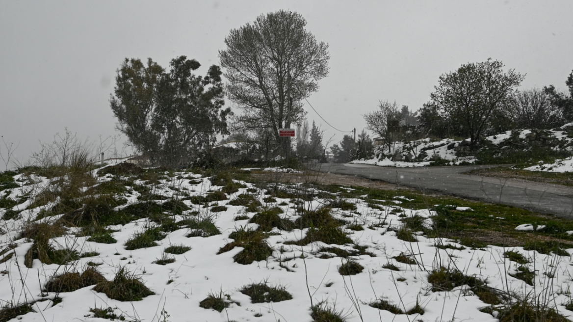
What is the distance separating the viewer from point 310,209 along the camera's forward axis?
4.89 meters

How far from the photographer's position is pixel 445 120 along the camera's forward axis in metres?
21.0

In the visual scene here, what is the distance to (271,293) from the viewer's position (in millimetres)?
2502

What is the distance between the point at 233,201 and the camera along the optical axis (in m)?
5.84

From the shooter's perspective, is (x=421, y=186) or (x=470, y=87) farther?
(x=470, y=87)

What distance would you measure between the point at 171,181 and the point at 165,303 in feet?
16.5

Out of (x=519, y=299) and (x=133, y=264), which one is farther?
(x=133, y=264)

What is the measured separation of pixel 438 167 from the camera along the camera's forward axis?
1698 centimetres

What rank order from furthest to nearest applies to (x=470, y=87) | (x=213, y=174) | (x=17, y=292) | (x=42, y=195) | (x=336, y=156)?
(x=336, y=156), (x=470, y=87), (x=213, y=174), (x=42, y=195), (x=17, y=292)

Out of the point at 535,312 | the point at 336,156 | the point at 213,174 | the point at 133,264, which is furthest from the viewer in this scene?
the point at 336,156

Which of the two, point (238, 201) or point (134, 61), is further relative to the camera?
point (134, 61)

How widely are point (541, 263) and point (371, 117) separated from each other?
27.9 m

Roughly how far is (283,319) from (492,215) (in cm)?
437

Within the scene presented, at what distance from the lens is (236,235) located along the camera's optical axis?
153 inches

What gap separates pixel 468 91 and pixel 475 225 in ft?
57.2

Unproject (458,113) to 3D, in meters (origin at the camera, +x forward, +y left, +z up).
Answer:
(19.58, -10.34, 2.87)

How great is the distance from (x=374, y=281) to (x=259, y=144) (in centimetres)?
1823

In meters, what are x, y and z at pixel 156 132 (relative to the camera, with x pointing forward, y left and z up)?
(26.62, 10.58, 2.30)

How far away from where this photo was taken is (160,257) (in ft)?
10.9

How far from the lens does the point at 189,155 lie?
14.8 meters

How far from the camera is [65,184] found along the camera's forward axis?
224 inches

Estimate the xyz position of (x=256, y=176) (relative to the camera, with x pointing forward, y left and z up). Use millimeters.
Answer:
(9070, 824, -443)

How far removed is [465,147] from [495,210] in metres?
16.5
